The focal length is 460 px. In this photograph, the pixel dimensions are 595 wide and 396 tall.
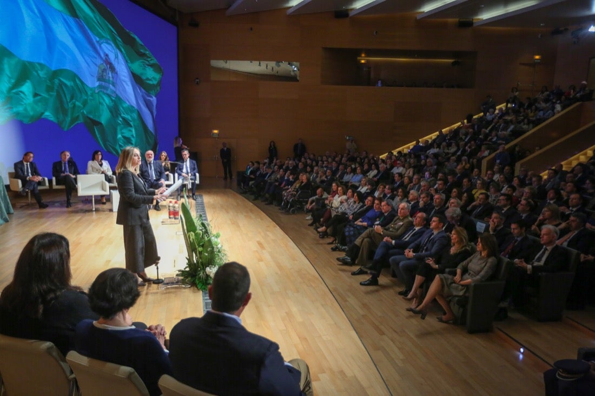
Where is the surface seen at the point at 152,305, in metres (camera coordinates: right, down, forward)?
(-1.42, 1.06, 4.48)

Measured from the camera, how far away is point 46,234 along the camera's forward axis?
2252 millimetres

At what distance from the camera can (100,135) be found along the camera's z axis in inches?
411

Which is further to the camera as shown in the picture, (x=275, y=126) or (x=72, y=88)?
(x=275, y=126)

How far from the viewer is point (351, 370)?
3.62 m

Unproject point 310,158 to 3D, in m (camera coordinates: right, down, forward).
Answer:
(0.44, -1.30, 14.99)

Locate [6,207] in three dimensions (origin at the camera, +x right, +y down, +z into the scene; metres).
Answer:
(-5.27, 0.17, 8.27)

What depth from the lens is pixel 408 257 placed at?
5457 mm

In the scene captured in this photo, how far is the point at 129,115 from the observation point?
11438mm

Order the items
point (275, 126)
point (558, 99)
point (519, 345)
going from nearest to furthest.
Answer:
point (519, 345) → point (558, 99) → point (275, 126)

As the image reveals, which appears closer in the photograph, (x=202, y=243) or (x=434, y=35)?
(x=202, y=243)

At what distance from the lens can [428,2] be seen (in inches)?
550

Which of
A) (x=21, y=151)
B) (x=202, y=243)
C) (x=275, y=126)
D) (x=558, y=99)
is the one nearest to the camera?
(x=202, y=243)

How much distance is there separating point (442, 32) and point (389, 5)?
12.0ft

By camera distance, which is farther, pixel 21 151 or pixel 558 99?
pixel 558 99

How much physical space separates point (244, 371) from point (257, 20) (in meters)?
15.9

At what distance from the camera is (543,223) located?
231 inches

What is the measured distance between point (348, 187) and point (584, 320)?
589cm

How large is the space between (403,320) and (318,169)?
7626 mm

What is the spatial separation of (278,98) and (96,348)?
49.8ft

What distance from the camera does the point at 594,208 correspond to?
6906 mm

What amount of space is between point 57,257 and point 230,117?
14622 millimetres

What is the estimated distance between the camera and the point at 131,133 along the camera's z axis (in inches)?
457
